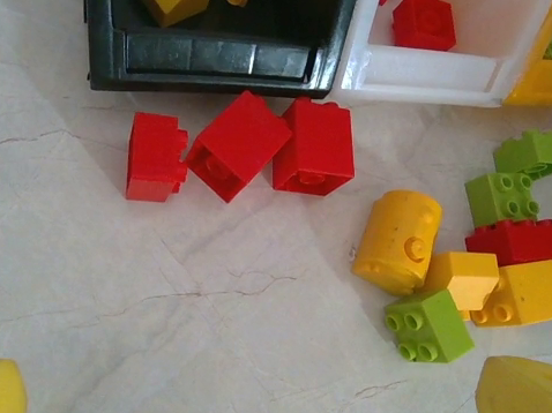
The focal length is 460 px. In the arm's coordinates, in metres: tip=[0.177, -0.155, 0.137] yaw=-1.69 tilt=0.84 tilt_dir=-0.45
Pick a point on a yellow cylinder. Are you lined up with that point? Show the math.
Yellow cylinder: pixel (397, 239)
Spot straight below the gripper: (154, 373)
Gap right in the image ≈ 0.114 m
Gap up in the image ≈ 0.064 m
Image right, in the arm's axes = (cos(yaw), sin(yaw)) = (cos(-1.69), sin(-1.69)) = (-0.119, -0.993)
Image up, in the arm's axes = (-sin(yaw), cos(yaw)) = (0.993, -0.119)
Move = gap right × image right + gap up × image up = 0.114 × (-0.119, -0.993) + 0.064 × (0.993, -0.119) = (0.050, -0.121) m
Target = tip + move = (0.177, -0.155) + (0.050, -0.121) = (0.227, -0.276) m
Distance to move = √(0.050² + (-0.121)²) = 0.131 m
Lined up (within 0.02 m)? 0.131 ≥ 0.02, so no
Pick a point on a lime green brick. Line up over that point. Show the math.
Lime green brick: pixel (430, 325)
Spot straight below the gripper: (154, 373)
Gap right in the image ≈ 0.125 m
Gap up in the image ≈ 0.021 m
Image right, in the arm's axes = (cos(yaw), sin(yaw)) = (cos(-1.69), sin(-1.69)) = (-0.119, -0.993)
Image up, in the arm's axes = (-sin(yaw), cos(yaw)) = (0.993, -0.119)
Move = gap right × image right + gap up × image up = 0.125 × (-0.119, -0.993) + 0.021 × (0.993, -0.119) = (0.006, -0.127) m
Target = tip + move = (0.177, -0.155) + (0.006, -0.127) = (0.183, -0.282) m
Distance to move = √(0.006² + (-0.127)²) = 0.127 m
Lined up to begin with (within 0.02 m)? 0.127 ≥ 0.02, so no
